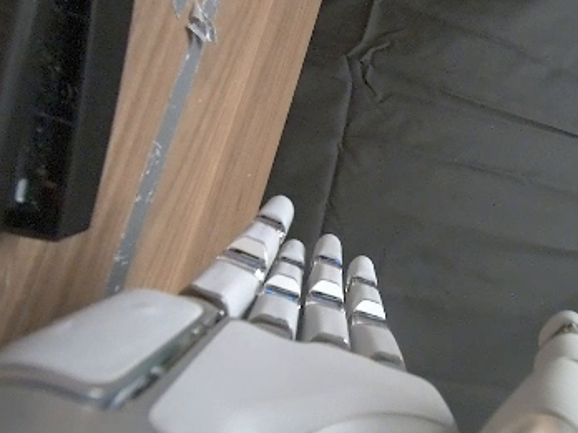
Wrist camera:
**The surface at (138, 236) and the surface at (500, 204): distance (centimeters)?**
approx 46.8 cm

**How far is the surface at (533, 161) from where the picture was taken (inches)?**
19.9 in.

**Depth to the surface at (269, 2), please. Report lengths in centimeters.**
About 38.4 cm.

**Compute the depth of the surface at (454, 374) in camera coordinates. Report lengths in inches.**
Around 18.2 in.

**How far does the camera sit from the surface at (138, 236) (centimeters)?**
Close to 26.3 cm.

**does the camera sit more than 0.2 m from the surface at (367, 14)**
yes

